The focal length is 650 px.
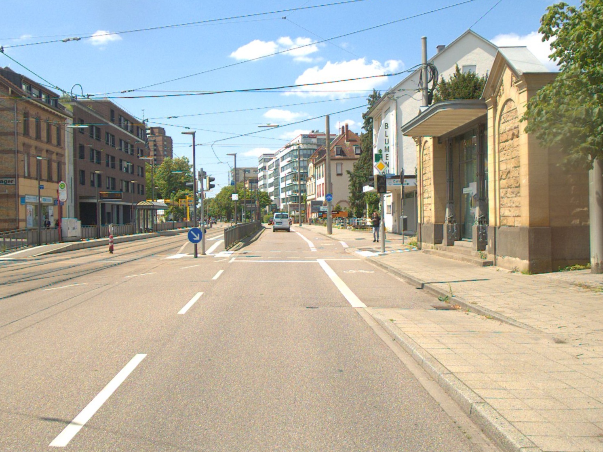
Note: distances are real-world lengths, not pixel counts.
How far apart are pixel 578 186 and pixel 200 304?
9.41 m

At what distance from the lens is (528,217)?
15.7 metres

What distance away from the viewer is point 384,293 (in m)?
14.1

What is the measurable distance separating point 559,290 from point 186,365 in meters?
8.49

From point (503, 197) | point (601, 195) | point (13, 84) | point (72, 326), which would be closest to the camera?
point (72, 326)

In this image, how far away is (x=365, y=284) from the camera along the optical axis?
15988mm

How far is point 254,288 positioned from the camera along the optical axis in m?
14.7

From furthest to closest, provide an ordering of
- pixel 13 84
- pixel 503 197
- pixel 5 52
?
pixel 13 84 > pixel 503 197 > pixel 5 52

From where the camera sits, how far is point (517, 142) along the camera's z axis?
16459 mm

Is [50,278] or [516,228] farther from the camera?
[50,278]

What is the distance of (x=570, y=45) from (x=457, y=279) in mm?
6839

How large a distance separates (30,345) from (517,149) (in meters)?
12.6

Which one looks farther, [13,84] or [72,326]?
[13,84]

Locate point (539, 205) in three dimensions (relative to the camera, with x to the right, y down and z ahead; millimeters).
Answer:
(5559, -451, 15409)

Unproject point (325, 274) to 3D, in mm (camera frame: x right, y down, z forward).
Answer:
(690, 1313, 18454)

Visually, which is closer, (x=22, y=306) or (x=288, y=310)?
(x=288, y=310)

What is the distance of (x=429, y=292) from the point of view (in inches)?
566

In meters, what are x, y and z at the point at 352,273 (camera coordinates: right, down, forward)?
(1.48, 1.32, 19.18)

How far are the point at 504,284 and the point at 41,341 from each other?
9.73 meters

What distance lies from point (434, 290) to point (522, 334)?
18.2 feet

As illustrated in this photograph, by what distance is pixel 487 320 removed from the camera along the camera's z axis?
10124 mm

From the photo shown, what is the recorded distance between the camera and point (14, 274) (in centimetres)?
2023

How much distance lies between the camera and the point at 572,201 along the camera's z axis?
50.8 feet
